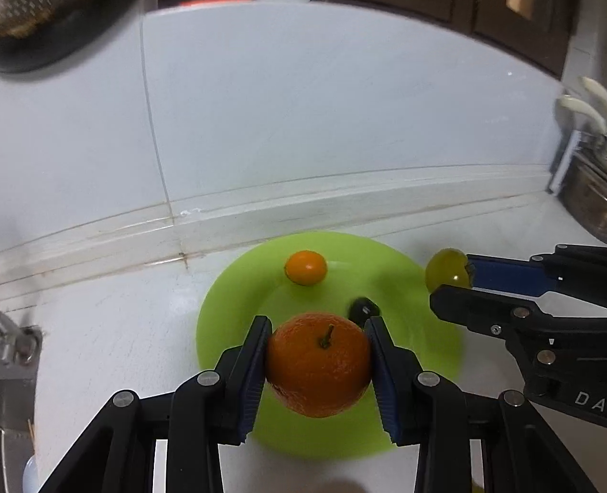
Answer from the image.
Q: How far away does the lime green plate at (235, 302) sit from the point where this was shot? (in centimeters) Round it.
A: 24 cm
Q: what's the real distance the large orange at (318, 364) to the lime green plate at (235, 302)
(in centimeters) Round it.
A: 17 cm
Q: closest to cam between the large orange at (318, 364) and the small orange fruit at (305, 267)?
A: the large orange
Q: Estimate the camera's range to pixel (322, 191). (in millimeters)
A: 323 mm
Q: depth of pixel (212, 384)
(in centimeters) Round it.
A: 7 cm
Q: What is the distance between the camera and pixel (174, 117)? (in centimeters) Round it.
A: 22 cm
